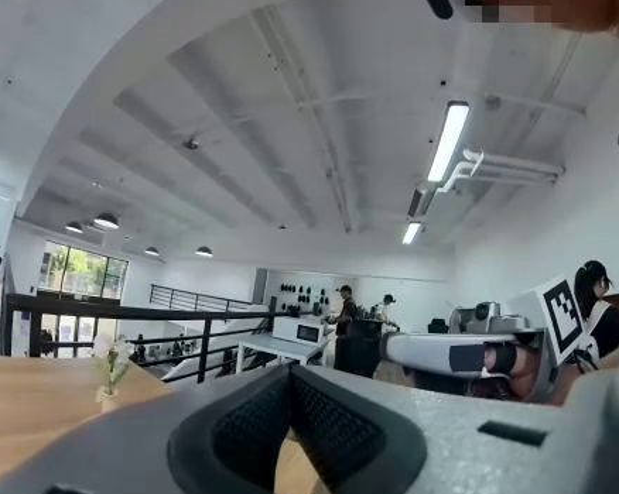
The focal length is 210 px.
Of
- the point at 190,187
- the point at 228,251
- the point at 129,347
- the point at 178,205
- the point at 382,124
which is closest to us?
the point at 129,347

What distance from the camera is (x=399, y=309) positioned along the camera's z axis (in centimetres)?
551.6

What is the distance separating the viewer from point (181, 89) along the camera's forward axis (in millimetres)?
2228

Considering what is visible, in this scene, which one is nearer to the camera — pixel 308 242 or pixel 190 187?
pixel 190 187

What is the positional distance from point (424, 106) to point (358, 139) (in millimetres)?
1003

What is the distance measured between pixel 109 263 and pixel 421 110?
8970 millimetres

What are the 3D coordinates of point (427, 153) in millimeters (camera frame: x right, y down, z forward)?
(1736, -1383, 2870)

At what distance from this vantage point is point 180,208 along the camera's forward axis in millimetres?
5625

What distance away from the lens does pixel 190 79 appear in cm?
192.8

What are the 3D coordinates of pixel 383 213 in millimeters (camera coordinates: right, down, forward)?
(1778, -804, 5048)

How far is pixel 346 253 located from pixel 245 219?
3.276m

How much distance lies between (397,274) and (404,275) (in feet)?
0.652

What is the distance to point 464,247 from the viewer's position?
4.960 m

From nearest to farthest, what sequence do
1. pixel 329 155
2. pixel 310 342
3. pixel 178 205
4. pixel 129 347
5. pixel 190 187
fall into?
pixel 129 347 → pixel 310 342 → pixel 329 155 → pixel 190 187 → pixel 178 205

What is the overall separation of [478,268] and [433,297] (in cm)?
149.5

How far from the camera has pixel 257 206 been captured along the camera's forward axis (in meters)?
5.893

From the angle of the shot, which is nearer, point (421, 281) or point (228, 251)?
point (421, 281)

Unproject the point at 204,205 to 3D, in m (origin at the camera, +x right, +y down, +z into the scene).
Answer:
(-2.991, -1.244, 5.642)

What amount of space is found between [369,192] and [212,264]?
5135 mm

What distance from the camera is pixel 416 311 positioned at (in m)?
5.396

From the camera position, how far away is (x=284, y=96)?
7.915ft

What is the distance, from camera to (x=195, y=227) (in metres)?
6.900

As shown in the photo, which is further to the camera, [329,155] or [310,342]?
[329,155]
